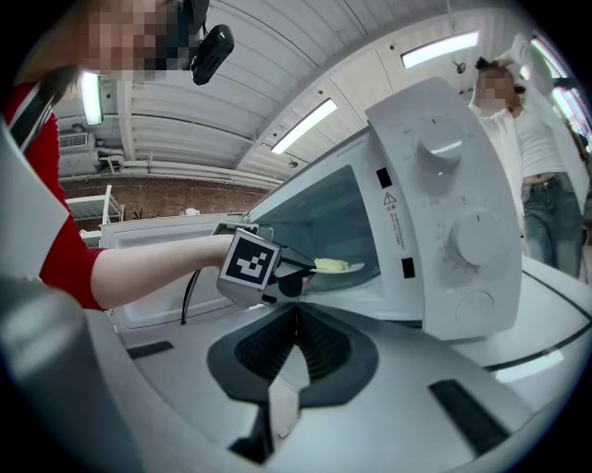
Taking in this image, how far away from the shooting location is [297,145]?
2.360 metres

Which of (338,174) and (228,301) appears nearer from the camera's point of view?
(338,174)

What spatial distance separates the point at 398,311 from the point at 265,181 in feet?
10.293

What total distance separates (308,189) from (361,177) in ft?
0.266

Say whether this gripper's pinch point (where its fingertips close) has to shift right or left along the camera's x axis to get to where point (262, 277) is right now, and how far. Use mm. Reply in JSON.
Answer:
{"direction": "left", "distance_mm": 29}

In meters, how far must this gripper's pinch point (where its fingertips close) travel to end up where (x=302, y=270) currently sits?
0.138

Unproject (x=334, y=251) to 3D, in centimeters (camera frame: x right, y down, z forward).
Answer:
(12.5, 5.9, 45.3)

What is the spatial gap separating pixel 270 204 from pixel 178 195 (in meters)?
2.519

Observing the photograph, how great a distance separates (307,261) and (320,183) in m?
0.138

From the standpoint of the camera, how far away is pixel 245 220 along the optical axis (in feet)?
1.055

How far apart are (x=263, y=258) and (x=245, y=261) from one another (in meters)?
0.018

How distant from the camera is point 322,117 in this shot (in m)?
1.438

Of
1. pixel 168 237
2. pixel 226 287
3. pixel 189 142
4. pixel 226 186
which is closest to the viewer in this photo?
pixel 226 287

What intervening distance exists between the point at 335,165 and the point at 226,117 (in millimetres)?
2195

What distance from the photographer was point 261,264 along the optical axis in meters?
0.138

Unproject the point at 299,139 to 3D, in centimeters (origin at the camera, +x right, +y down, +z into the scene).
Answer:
(4.2, -169.5, 219.9)

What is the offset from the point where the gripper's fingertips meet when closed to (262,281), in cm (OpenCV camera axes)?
(-2.9, -0.4, 3.2)

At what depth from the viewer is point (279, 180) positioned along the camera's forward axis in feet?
10.231

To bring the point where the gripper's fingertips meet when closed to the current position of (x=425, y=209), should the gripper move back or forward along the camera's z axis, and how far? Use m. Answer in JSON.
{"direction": "back", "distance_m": 0.023}

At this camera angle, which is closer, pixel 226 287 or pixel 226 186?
pixel 226 287

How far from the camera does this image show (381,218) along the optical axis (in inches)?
5.17

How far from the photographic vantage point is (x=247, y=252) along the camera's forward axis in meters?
0.131

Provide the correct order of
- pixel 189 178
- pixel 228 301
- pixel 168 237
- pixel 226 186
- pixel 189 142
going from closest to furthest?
pixel 168 237
pixel 228 301
pixel 189 142
pixel 189 178
pixel 226 186

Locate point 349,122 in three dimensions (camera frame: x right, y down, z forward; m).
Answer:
(0.901, -1.930, 1.939)

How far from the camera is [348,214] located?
1.358 feet

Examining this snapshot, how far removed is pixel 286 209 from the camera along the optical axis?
0.918 feet

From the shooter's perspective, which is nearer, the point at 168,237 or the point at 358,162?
the point at 358,162
